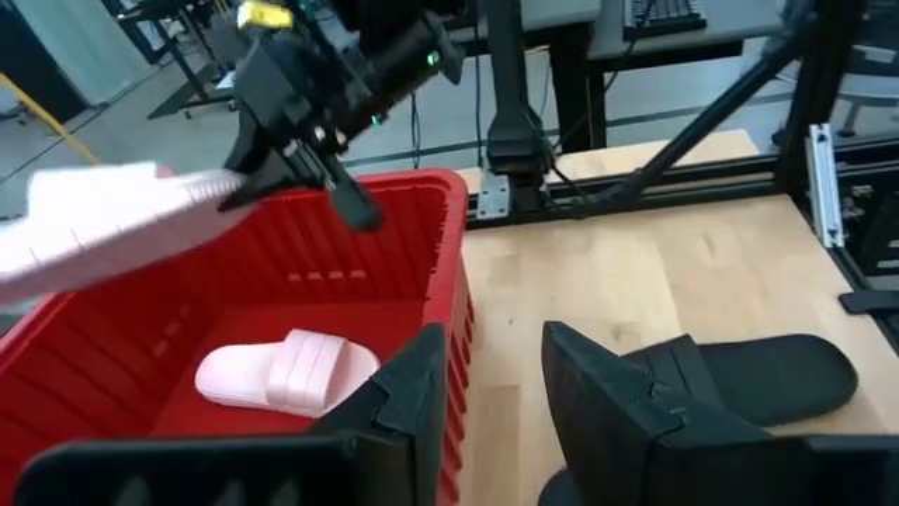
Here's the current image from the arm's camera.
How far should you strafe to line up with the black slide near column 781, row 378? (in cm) Roughly 30.0 cm right.
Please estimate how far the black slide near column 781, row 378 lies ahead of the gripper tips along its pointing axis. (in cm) That'd be 26.7 cm.
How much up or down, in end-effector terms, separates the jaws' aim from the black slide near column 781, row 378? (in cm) It's 19.8 cm down.
